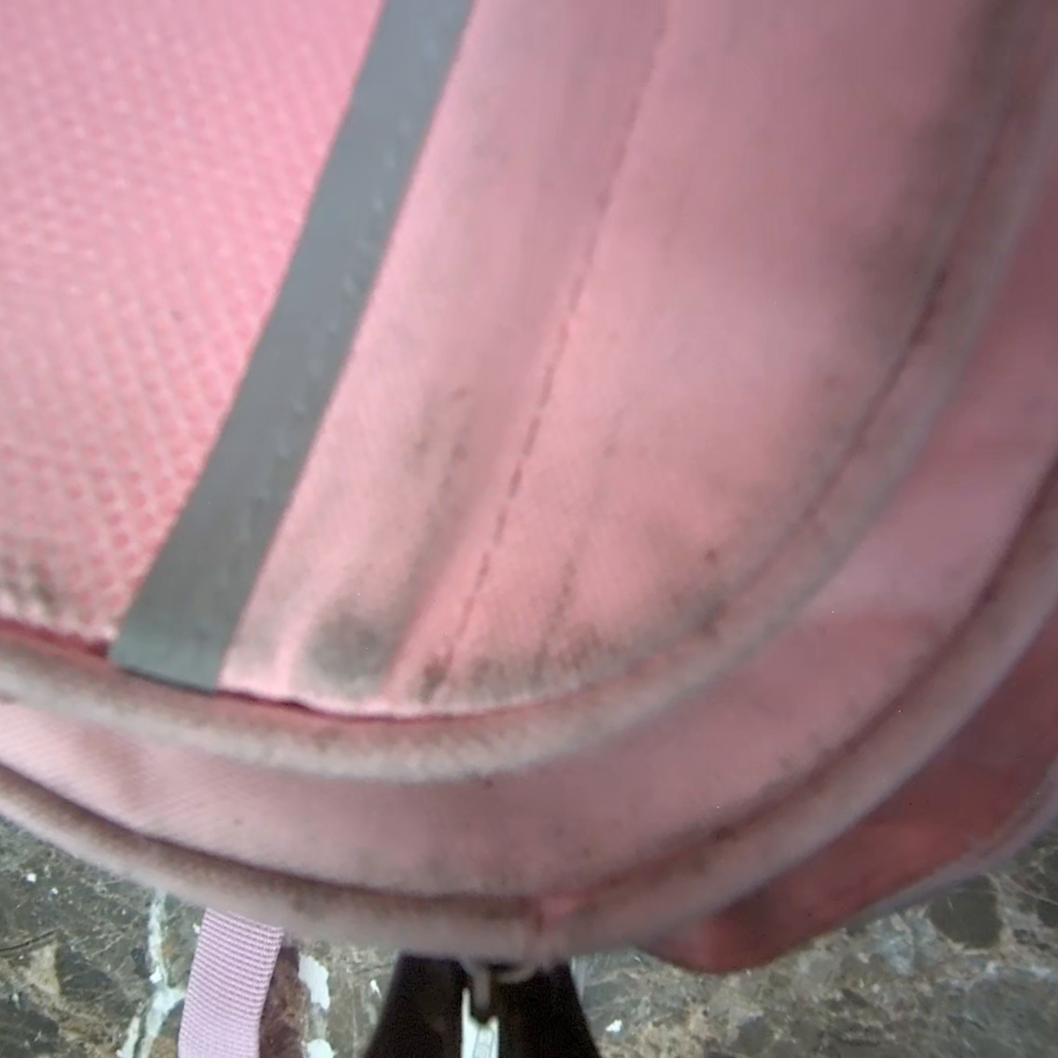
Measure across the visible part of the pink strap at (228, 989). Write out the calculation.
Physical size ≈ 2.4 cm
Edge pixels: (189, 982), (266, 997)
Apparent size = √((266 - 189)² + (997 - 982)²) = 78 px
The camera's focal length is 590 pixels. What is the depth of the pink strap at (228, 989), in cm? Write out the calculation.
Distance from the camera = focal length × physical size / apparent size = 590 × 2.4 / 78 = 18.2 cm
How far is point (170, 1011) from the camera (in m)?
0.176
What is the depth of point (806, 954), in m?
0.149
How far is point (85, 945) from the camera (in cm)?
17.9
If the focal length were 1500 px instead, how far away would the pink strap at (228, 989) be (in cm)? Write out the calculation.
Distance from the camera = focal length × physical size / apparent size = 1500 × 2.4 / 78 = 46.2 cm
